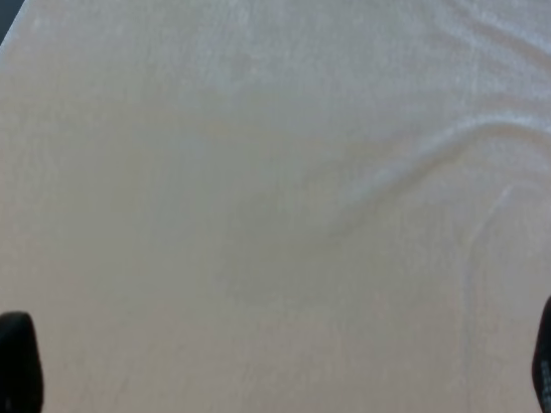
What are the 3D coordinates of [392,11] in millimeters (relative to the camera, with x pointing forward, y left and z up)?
(481, -93, 155)

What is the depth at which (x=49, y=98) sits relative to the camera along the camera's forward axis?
0.413 m

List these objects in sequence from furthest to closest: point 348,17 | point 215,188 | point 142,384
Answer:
point 348,17 > point 215,188 > point 142,384

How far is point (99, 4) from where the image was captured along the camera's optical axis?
455mm

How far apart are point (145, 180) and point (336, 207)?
126mm

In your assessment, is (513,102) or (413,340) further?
(513,102)

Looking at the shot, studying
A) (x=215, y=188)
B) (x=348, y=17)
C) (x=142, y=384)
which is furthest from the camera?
(x=348, y=17)

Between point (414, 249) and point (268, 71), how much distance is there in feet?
0.548

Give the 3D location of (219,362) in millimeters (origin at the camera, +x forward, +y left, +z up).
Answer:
(335, 31, -87)

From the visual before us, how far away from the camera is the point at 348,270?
0.372 meters

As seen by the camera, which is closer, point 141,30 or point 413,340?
point 413,340

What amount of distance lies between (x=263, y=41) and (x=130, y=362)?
0.254 metres

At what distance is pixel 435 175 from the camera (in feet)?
1.348

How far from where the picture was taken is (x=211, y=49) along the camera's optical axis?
0.446 meters

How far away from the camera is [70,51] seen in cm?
43.4

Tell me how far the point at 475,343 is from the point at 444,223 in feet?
0.933

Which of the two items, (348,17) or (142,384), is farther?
(348,17)

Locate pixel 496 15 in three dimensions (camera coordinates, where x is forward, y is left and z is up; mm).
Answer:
(486, -176, 152)

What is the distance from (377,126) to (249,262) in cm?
13.9

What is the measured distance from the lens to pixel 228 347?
341 millimetres

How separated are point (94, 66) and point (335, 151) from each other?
0.182 metres

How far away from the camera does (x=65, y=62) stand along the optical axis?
429mm

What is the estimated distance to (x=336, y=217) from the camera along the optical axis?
1.280ft
